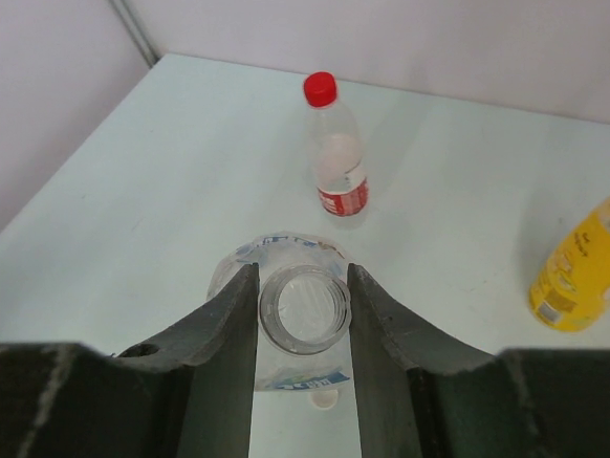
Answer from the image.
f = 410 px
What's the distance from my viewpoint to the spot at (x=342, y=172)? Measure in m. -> 0.451
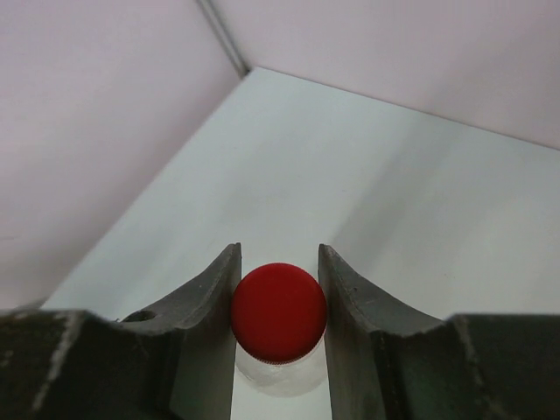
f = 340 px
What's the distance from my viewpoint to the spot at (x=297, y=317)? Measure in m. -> 0.105
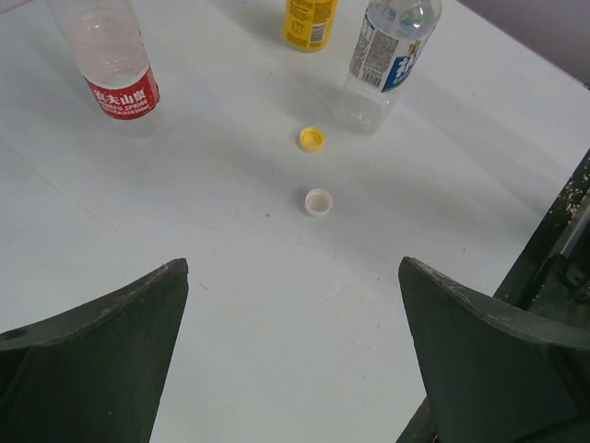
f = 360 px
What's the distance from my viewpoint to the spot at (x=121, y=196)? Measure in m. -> 0.397
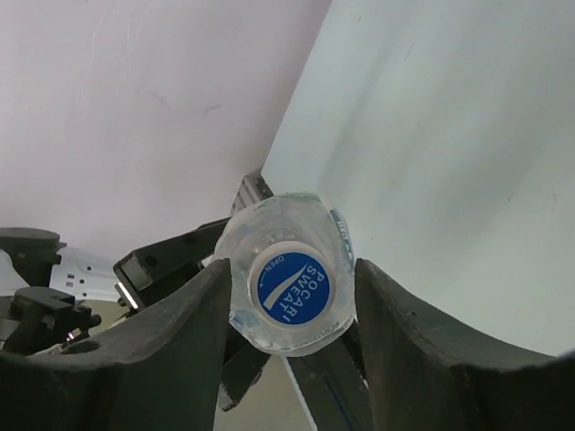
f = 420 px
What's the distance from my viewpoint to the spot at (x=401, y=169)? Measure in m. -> 0.509
